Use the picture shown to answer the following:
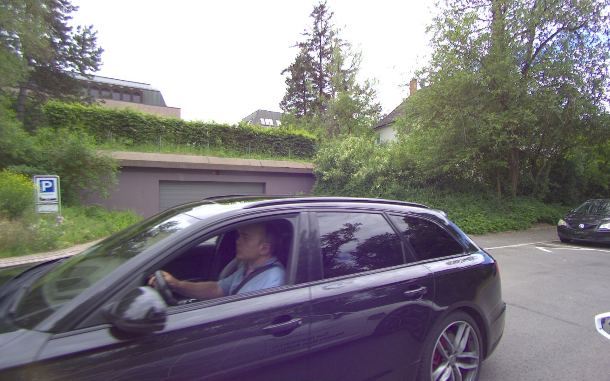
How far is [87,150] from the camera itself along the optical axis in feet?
36.3

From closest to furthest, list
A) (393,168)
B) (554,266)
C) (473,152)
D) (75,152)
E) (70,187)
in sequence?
(554,266), (75,152), (70,187), (473,152), (393,168)

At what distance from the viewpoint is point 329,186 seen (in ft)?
55.4

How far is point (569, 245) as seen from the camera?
9087 mm

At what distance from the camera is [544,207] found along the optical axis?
14293 mm

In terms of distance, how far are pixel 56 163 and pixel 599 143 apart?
24057 millimetres

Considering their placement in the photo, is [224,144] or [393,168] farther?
[224,144]

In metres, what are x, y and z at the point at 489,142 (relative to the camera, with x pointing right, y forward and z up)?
(7.89, 13.55, 2.09)

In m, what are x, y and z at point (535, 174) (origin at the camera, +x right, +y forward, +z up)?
(10.74, 14.72, 0.81)

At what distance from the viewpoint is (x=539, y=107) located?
1152cm

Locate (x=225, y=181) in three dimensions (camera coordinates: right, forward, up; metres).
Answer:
(-4.50, 17.20, 0.62)

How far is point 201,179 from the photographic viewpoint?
652 inches

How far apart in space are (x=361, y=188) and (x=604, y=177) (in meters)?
14.1

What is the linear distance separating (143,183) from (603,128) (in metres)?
22.5

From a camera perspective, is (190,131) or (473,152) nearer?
(473,152)

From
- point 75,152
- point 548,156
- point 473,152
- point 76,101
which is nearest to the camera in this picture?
point 75,152

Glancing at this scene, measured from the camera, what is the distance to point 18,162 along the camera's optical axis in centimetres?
953

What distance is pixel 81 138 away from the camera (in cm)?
1116

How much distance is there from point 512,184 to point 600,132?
536 centimetres

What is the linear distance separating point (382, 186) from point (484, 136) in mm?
4559

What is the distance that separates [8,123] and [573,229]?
57.8 ft

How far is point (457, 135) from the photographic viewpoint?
1345 cm

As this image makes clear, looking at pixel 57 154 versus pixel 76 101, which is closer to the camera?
pixel 57 154
